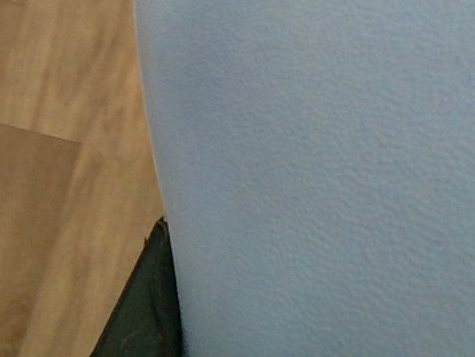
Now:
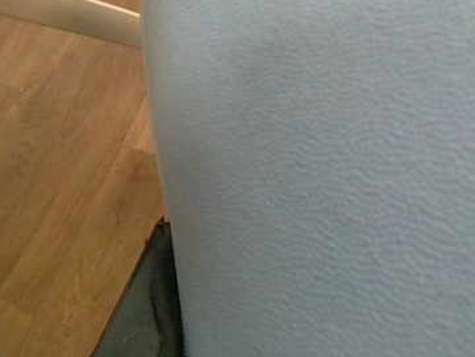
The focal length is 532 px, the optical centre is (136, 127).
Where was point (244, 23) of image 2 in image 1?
moved
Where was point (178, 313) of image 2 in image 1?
on the gripper
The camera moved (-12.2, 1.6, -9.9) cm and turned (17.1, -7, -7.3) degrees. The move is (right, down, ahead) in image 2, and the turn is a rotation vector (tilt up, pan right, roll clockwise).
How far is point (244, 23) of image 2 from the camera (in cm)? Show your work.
Match in image 1: it moved, so can't triangulate
Depth ≈ 6.3 cm
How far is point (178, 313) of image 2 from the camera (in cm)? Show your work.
Match in image 1: it moves with the camera, so can't triangulate
Depth ≈ 6.5 cm
